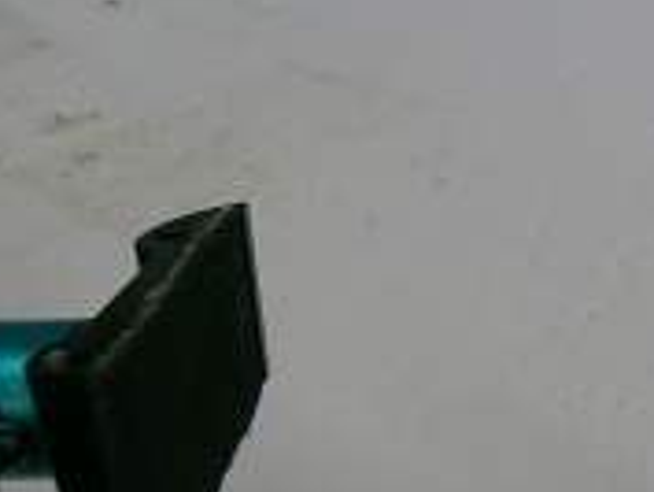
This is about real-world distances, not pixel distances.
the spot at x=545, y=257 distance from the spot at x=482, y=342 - 43 mm
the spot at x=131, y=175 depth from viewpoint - 301 mm
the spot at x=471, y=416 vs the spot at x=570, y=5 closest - The spot at x=471, y=416
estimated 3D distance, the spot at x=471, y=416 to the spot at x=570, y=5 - 271 mm
